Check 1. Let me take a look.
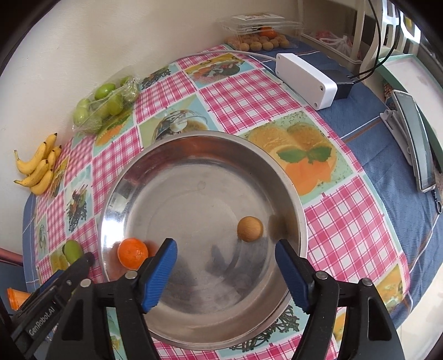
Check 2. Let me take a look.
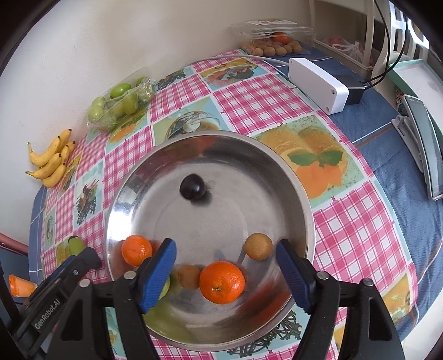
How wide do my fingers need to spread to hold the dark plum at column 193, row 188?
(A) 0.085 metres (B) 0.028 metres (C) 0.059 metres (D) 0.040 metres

B

